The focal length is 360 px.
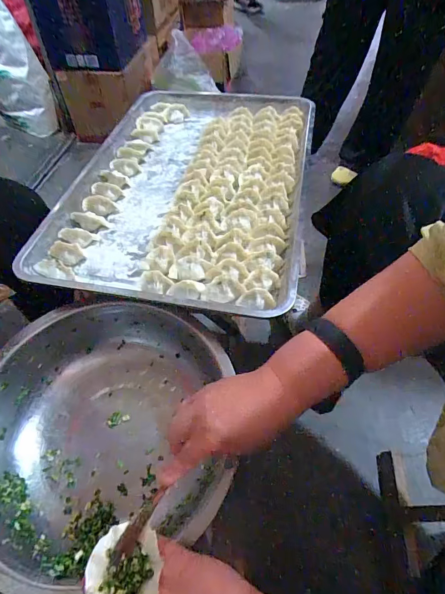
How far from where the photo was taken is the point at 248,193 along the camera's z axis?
0.625 meters

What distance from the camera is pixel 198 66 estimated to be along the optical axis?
165.3 cm

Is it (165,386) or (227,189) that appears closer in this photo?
(165,386)

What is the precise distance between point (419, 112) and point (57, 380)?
120.7 centimetres

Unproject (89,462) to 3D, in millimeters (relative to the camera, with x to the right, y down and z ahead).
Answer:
(-187, 233, 509)

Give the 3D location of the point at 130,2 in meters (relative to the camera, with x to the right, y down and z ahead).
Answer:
(-0.326, -1.043, 1.279)

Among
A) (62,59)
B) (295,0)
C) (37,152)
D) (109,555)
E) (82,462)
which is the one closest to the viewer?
(109,555)

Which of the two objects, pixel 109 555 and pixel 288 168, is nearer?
pixel 109 555

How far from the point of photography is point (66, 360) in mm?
546

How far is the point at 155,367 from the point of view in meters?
0.564

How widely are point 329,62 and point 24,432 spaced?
3.961 ft

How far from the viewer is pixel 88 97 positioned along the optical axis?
142.2cm

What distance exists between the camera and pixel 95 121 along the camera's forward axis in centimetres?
153.6

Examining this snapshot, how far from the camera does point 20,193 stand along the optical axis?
0.596 meters

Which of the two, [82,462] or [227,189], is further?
[227,189]

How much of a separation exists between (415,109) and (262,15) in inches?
62.64

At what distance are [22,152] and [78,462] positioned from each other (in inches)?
52.07

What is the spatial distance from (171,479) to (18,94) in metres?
1.689

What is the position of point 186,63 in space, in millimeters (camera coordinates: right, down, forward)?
(-156, -1018, 1570)

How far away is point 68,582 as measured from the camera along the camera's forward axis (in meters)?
0.364

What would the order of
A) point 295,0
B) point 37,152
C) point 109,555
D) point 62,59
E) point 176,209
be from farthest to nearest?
1. point 295,0
2. point 37,152
3. point 62,59
4. point 176,209
5. point 109,555

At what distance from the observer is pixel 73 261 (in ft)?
1.814

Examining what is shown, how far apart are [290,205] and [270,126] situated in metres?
0.242
